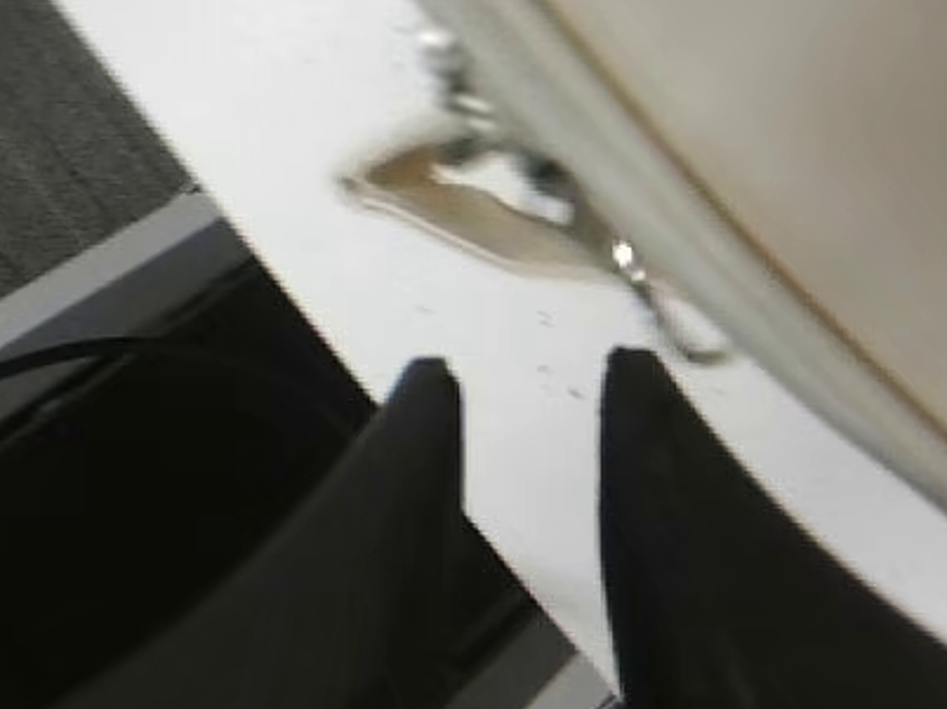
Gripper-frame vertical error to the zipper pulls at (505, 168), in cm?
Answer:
2.0 cm down
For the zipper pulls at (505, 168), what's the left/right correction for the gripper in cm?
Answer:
0.3 cm to the left
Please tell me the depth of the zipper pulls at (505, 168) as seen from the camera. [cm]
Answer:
approx. 24.5 cm
